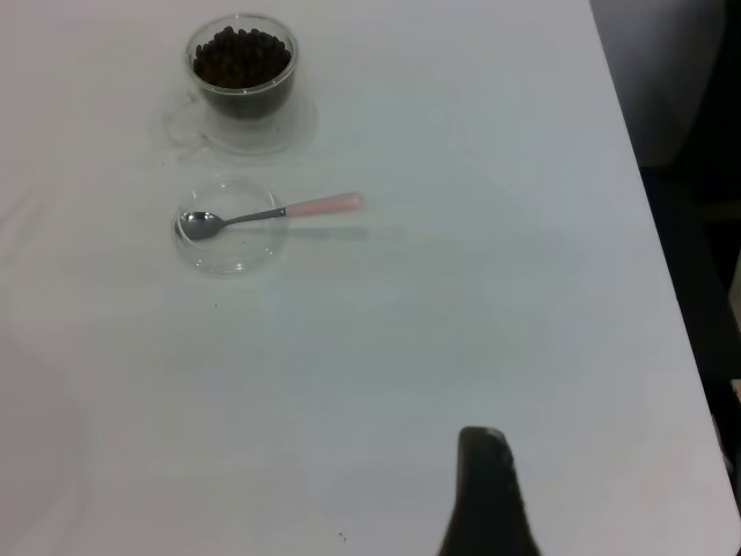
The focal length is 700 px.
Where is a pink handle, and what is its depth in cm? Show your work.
Location: (349, 202)
Opposite edges: (287, 210), (361, 199)
Apparent size = sqrt((361 - 287)^2 + (210 - 199)^2) = 75 px
Actual size: about 6.0 cm
Depth = focal length * actual size / apparent size = 700 * 6.0 / 75 = 56.0 cm
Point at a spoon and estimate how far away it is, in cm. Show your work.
Location: (199, 226)
Opposite edges: (181, 228), (360, 205)
Apparent size = sqrt((360 - 181)^2 + (228 - 205)^2) = 180 px
Actual size: about 13.8 cm
Depth = focal length * actual size / apparent size = 700 * 13.8 / 180 = 53.7 cm
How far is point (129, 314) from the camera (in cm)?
50.5
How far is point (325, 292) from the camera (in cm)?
51.4
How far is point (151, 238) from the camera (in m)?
0.536
